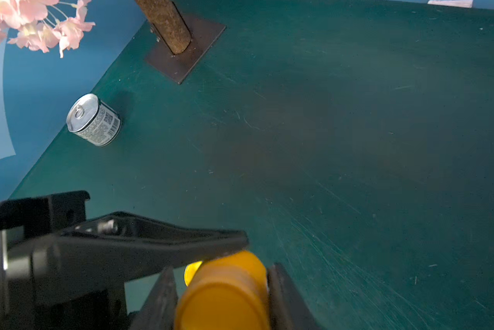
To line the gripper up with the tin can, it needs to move 228 mm left.
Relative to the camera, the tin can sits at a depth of 474 mm.
